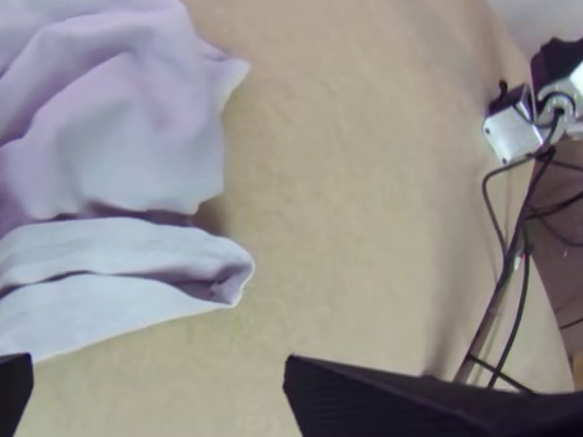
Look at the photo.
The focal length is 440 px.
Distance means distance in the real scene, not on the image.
Distance (the spot at (253, 157), the spot at (401, 215)): 13.9 cm.
Distance (the spot at (56, 143), the spot at (113, 82)): 4.0 cm.
Distance (the spot at (276, 403), the spot at (124, 51)): 22.4 cm.
